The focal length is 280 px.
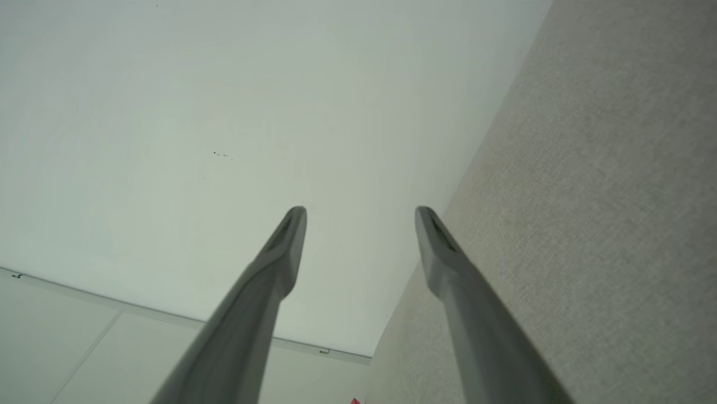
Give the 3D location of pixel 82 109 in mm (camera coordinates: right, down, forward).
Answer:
(-693, -223, 656)

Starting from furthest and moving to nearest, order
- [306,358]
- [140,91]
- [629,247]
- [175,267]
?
[306,358], [175,267], [140,91], [629,247]

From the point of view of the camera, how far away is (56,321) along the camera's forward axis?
886mm

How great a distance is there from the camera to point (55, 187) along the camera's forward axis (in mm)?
794

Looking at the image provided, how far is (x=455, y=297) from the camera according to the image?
73 millimetres

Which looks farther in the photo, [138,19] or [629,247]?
[138,19]

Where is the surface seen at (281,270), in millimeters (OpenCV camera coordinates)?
(-23, 22, 83)

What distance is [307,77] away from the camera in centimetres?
56.7

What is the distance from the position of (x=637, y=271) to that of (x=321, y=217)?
0.66 metres

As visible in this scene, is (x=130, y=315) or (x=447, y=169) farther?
(x=130, y=315)

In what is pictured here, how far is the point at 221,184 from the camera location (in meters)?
0.73

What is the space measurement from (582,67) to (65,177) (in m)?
1.19

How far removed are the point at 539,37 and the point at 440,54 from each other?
22.4cm

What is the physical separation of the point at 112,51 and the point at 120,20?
74 mm

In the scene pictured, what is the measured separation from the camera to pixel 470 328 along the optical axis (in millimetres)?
64

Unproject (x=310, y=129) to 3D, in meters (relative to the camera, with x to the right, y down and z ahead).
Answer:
(-0.107, -0.157, 0.626)

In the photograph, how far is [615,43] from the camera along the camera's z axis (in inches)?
7.86

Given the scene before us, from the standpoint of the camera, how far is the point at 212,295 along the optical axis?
995 millimetres

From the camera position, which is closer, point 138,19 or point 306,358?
point 138,19

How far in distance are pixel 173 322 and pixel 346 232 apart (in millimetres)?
800

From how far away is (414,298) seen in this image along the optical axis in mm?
494

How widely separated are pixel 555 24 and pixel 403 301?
20.26 inches

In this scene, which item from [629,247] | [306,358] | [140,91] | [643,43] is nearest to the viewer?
[629,247]
